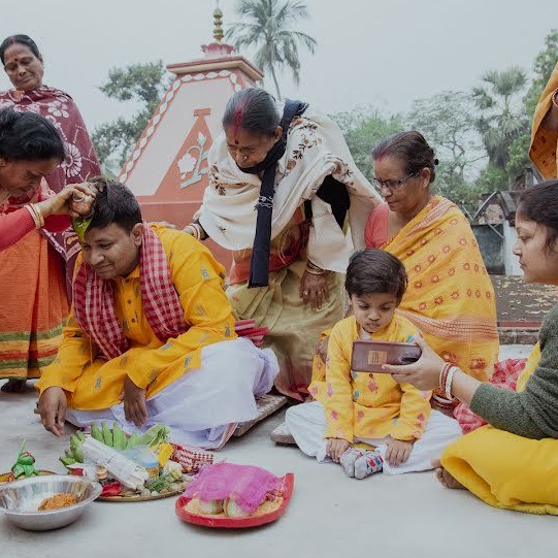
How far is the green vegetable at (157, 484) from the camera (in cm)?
264.5
